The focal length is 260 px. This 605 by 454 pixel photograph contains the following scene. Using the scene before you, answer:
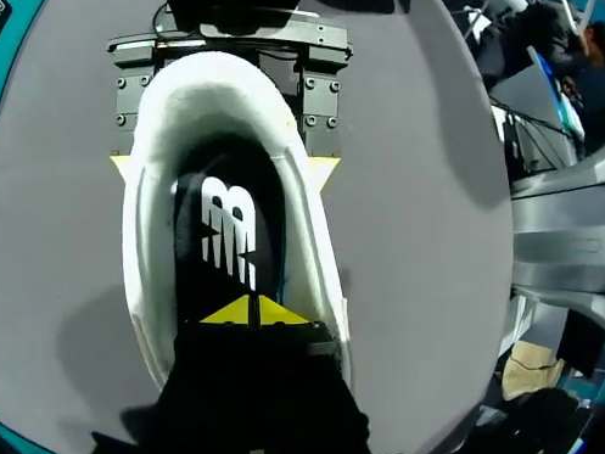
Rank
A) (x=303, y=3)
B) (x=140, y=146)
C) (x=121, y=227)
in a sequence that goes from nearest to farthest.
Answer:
(x=140, y=146) < (x=121, y=227) < (x=303, y=3)

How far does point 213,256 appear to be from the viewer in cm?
12.7

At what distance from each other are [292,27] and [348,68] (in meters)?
0.116

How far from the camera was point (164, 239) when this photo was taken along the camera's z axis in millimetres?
107

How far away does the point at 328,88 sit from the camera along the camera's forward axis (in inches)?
4.82

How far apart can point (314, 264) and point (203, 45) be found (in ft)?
0.384

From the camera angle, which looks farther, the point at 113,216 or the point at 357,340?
the point at 357,340

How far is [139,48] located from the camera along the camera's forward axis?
0.286 ft

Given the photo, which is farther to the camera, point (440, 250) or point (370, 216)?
point (440, 250)

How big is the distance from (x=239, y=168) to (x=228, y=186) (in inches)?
0.44

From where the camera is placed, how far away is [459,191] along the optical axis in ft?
0.751

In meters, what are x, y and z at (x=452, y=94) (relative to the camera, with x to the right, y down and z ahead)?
(0.181, -0.146, 0.234)

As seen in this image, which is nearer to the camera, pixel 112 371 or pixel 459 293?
pixel 112 371

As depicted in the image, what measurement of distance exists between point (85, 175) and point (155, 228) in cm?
11.2

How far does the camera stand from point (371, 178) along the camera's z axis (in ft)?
0.651

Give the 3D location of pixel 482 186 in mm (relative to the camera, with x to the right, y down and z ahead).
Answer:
(211, -40, 242)

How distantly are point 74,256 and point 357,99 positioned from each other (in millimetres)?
260

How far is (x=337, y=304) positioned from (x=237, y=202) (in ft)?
0.238

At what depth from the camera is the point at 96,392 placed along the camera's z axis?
13.2 centimetres

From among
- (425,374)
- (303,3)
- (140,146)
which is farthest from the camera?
(425,374)

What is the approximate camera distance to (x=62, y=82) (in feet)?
0.403

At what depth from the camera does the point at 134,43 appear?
0.281 feet

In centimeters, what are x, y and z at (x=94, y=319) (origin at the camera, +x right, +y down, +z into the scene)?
(-15.1, 7.5, 13.7)
